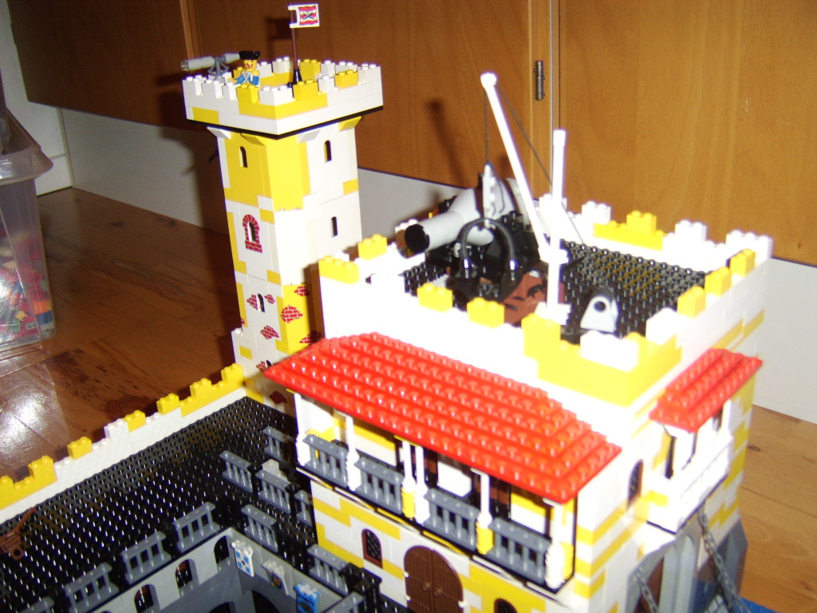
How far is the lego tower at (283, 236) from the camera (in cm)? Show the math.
Edge pixels: (247, 58), (304, 348)
Actual size ≈ 24.3 cm
Size in the image = √((304 - 247)² + (348 - 58)²) = 296 px
Focal length ≈ 730 px
Depth = focal length · actual size / size in the image = 730 · 24.3 / 296 = 59.9 cm
